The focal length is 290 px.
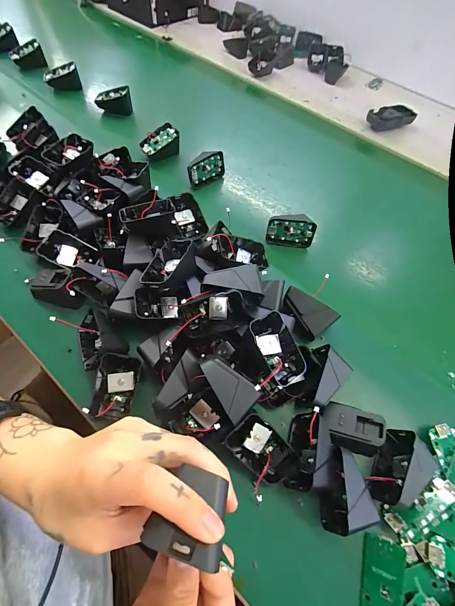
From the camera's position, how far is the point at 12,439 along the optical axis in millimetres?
226

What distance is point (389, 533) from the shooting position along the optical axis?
0.896ft

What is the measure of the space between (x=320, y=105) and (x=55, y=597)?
90.1 centimetres

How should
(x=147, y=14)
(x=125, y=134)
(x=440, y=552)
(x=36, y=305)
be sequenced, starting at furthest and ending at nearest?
(x=147, y=14), (x=125, y=134), (x=36, y=305), (x=440, y=552)

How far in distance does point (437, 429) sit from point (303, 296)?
197 millimetres

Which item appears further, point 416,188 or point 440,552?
point 416,188

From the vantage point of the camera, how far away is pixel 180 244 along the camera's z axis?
13.78 inches

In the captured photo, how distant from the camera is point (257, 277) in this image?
310 millimetres

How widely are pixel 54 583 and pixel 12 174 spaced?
0.51m

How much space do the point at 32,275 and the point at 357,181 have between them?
2.256 feet

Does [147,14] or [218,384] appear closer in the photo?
[218,384]

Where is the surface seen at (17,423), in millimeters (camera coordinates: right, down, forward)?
(-175, 100, 241)

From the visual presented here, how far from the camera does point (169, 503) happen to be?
0.470ft

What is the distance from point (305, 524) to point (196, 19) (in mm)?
1239

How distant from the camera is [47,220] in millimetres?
406

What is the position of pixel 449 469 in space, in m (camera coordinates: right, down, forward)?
(0.221, 0.166, 0.289)

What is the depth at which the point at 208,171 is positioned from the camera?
1.636ft

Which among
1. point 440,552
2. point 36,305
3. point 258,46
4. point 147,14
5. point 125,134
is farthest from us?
point 147,14

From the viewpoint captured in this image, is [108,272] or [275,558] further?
[108,272]

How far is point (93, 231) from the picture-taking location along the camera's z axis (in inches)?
15.77

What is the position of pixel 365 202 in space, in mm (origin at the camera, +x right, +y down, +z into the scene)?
(327, -238, 687)

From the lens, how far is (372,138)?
0.62 metres

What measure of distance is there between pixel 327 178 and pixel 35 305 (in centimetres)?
69.2
